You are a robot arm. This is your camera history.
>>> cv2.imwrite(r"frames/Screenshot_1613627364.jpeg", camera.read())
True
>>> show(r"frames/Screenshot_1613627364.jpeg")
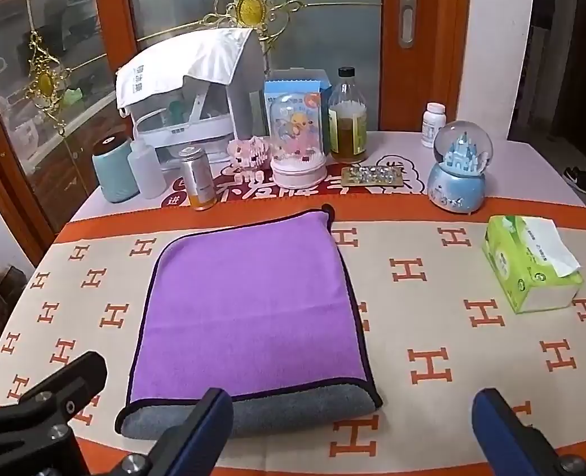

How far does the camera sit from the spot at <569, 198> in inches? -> 21.9in from the camera.
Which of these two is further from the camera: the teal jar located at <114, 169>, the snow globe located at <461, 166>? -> The teal jar is deeper.
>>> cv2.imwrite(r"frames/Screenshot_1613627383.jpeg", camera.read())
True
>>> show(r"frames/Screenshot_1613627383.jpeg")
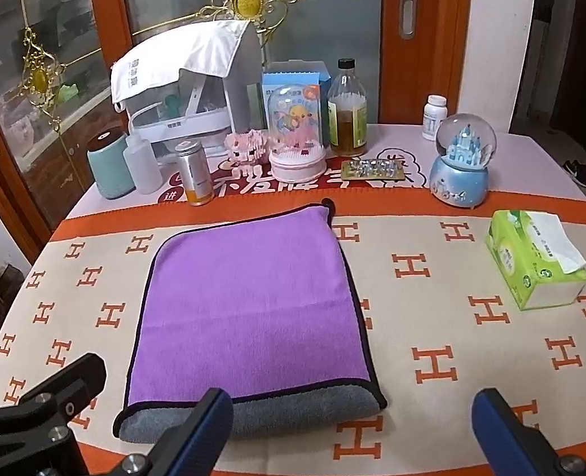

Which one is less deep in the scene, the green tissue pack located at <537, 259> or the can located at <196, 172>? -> The green tissue pack, it seems.
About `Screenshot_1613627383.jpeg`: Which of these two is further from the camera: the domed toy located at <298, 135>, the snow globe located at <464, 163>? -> The domed toy, it's more distant.
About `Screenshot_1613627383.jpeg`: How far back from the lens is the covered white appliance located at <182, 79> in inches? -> 25.4in or so.
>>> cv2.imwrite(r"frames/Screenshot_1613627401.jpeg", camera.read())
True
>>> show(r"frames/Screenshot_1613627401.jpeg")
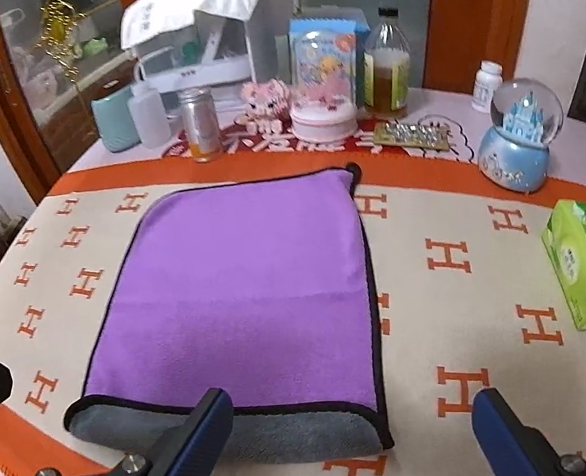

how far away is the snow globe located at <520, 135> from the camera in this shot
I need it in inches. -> Roughly 14.3in from the viewpoint.
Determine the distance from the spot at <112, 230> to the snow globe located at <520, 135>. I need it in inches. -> I get 22.4in.
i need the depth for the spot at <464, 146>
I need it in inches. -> 19.2in or so.
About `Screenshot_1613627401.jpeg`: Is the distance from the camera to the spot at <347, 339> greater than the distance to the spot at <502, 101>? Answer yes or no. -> no
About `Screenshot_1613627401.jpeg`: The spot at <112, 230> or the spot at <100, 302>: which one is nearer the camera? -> The spot at <100, 302> is nearer the lens.
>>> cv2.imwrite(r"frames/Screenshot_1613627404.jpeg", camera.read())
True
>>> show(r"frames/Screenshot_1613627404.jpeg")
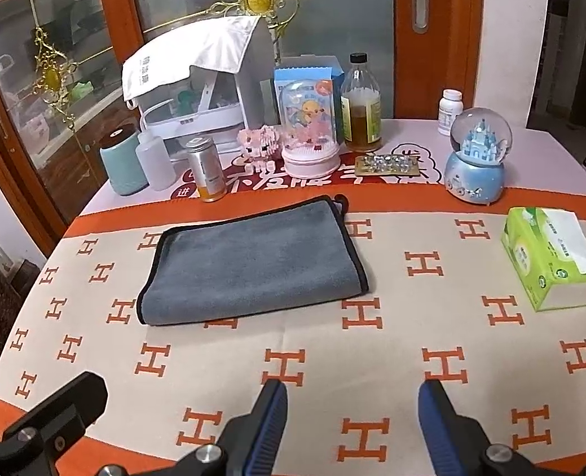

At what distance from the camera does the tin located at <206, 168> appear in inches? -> About 23.1in.
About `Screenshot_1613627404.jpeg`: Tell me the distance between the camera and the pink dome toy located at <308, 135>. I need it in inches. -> Around 23.8in.
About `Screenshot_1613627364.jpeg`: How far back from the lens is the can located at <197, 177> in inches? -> 23.6in.
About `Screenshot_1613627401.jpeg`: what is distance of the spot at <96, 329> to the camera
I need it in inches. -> 13.3in from the camera.
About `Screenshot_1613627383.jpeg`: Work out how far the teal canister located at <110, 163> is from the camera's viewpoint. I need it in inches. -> It's 25.9in away.
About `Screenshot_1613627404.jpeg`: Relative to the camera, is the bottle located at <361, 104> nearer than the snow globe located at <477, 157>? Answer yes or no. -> no
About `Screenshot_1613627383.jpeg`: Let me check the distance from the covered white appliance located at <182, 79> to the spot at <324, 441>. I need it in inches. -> About 27.2in, straight-line.
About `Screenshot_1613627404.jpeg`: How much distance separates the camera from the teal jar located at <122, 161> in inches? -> About 26.5in.
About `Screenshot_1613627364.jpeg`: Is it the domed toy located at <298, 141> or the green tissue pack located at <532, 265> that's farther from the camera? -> The farther one is the domed toy.
